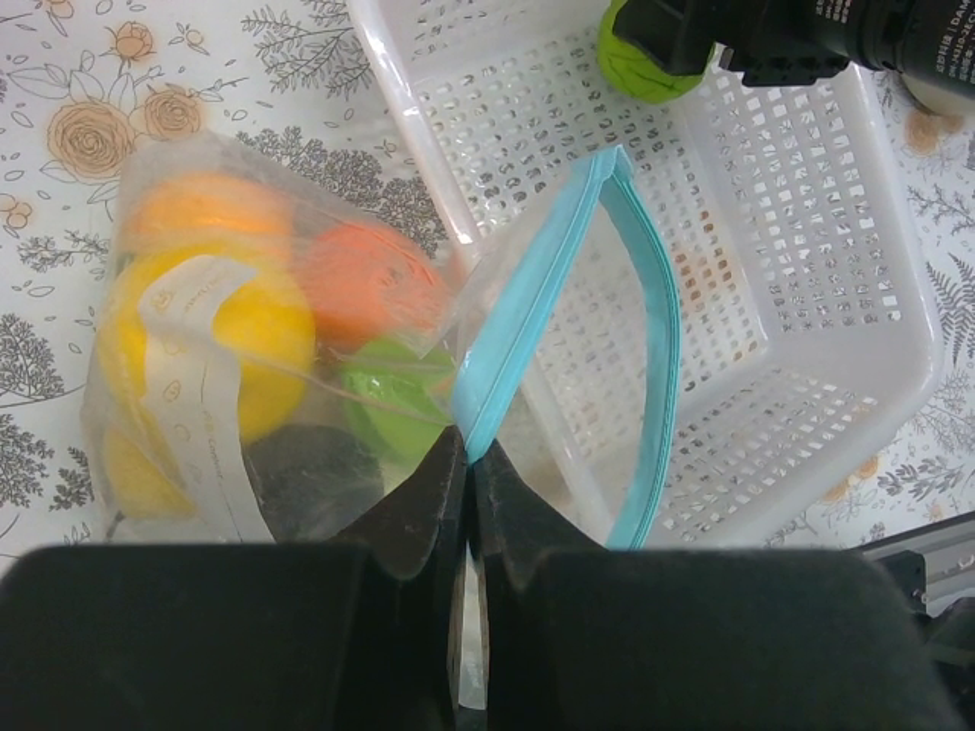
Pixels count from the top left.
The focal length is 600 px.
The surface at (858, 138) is 3.8 in above the work surface.
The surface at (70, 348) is 0.0 in above the work surface.
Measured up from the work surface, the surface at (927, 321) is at 4.1 in.
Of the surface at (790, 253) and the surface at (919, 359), the surface at (919, 359) is higher.
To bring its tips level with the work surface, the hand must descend 8.5 in.
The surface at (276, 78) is 0.0 in above the work surface.
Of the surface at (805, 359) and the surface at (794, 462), the surface at (794, 462) is higher.
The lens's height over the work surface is 14.0 in.
